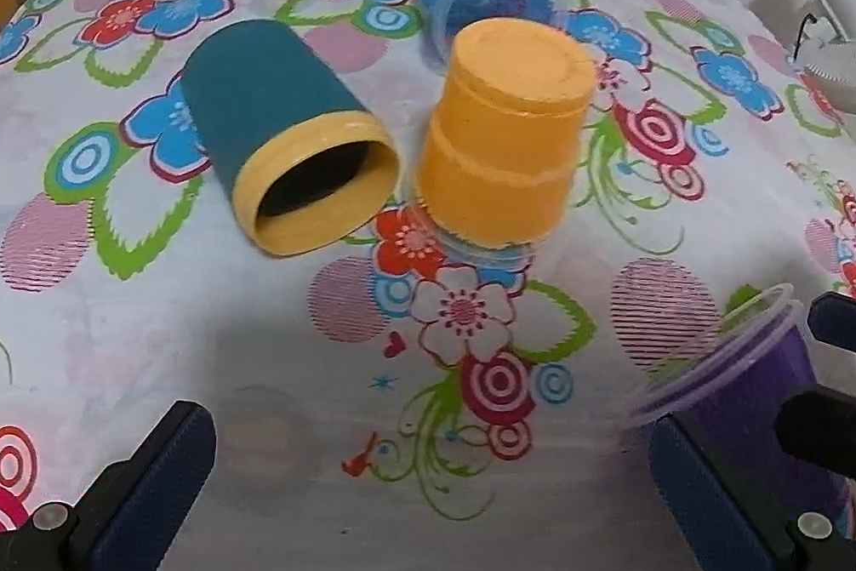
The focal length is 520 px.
What would you say the width of the orange cup @ (505,132) is? Report lengths in mm. A rough figure will do. Use a full sentence.

Side to side, the width of the orange cup @ (505,132) is about 57 mm.

